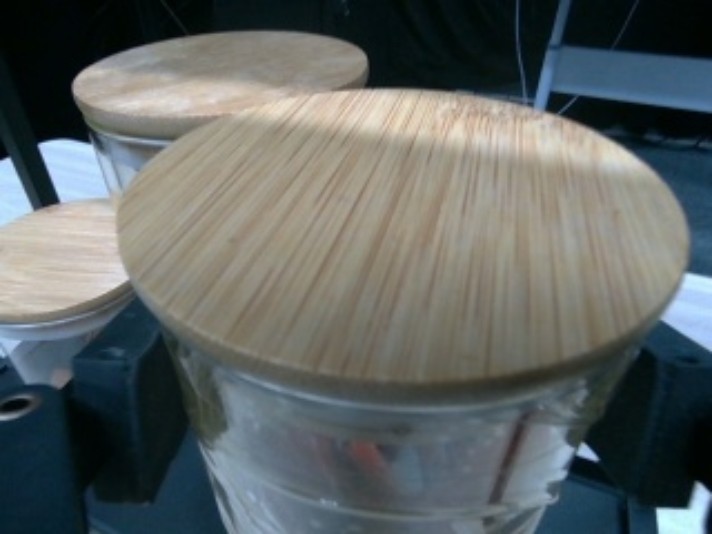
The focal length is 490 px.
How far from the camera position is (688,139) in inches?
74.39

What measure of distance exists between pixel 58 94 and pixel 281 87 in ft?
5.247

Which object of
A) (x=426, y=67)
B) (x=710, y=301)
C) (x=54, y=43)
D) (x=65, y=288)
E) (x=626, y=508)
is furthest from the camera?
(x=426, y=67)

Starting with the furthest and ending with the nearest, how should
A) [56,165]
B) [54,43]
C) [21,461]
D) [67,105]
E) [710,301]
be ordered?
[67,105], [54,43], [56,165], [710,301], [21,461]

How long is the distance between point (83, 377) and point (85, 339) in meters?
0.102

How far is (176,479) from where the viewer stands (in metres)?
0.190

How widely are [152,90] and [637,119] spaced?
7.204ft

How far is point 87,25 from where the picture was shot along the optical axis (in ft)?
4.524

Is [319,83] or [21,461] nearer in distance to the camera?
[21,461]

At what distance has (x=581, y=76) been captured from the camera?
165.7cm

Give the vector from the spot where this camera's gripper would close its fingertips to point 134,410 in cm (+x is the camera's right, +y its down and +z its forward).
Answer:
(-3.2, 1.3, -4.9)

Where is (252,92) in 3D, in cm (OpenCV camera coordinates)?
(-1.8, -3.0, 8.2)

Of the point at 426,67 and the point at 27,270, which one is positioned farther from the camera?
the point at 426,67

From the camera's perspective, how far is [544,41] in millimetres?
1720

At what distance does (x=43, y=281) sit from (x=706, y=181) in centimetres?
204.2

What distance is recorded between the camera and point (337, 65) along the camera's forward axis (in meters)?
0.093

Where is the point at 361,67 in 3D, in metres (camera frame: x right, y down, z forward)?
(0.001, -0.037, 0.090)

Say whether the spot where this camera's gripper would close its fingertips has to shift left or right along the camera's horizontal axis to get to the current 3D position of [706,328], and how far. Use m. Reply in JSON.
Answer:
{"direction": "right", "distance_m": 0.195}

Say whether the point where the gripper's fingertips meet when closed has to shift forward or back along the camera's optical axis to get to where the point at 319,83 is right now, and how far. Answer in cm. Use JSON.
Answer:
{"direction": "back", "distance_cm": 2.8}

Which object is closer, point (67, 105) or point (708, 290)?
point (708, 290)

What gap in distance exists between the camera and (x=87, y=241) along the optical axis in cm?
16.4

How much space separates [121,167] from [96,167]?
397mm

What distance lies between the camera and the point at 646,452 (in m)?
0.070

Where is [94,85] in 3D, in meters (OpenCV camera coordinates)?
(-0.056, -0.039, 0.100)

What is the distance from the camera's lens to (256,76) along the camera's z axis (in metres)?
0.093

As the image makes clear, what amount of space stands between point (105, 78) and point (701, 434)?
0.125 m

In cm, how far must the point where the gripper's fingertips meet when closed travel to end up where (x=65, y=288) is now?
9.9
